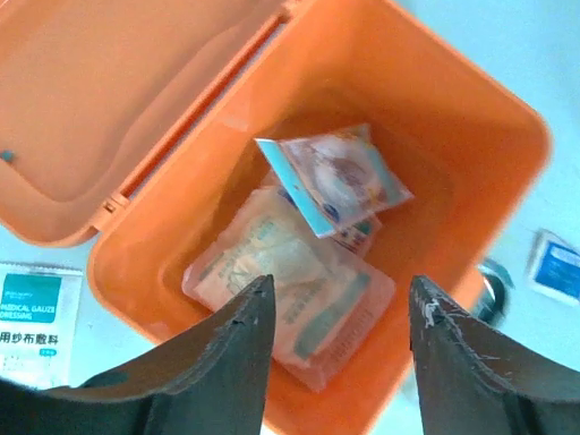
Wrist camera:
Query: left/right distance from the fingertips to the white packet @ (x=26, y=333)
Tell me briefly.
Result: 213 mm to the left, approximately.
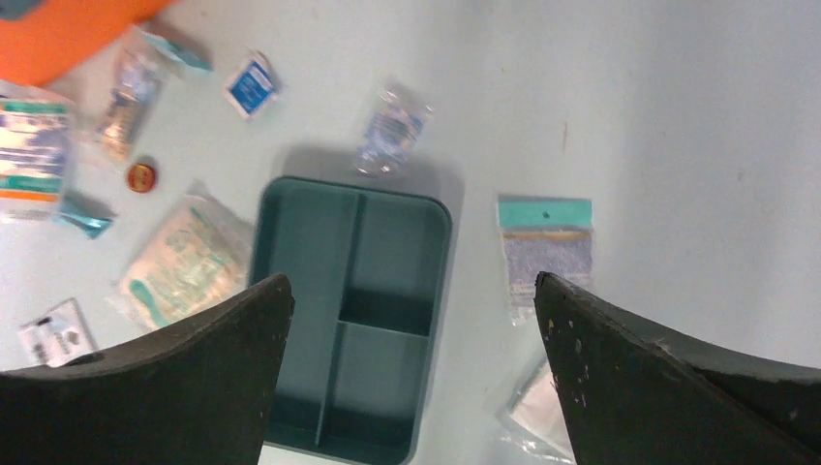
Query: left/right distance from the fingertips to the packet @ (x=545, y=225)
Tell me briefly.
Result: 108 mm to the right, approximately.
